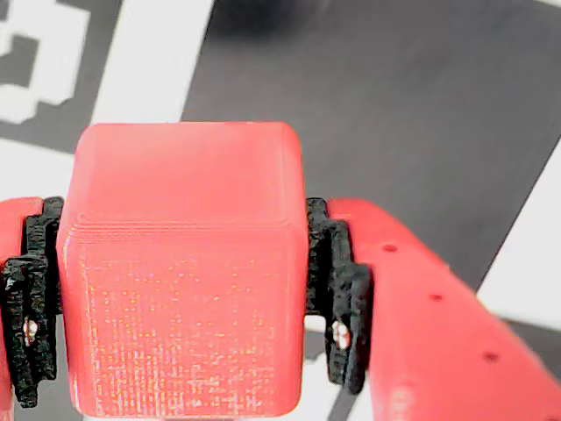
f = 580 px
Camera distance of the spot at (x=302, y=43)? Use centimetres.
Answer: That's 10.3 cm.
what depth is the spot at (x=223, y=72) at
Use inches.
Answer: About 4.1 in.
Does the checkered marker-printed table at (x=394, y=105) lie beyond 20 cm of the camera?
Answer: no
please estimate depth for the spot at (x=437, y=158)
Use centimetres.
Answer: Looks like 11.3 cm.
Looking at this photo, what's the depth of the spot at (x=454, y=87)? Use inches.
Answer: 4.2 in.
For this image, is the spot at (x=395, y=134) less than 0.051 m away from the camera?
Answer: no
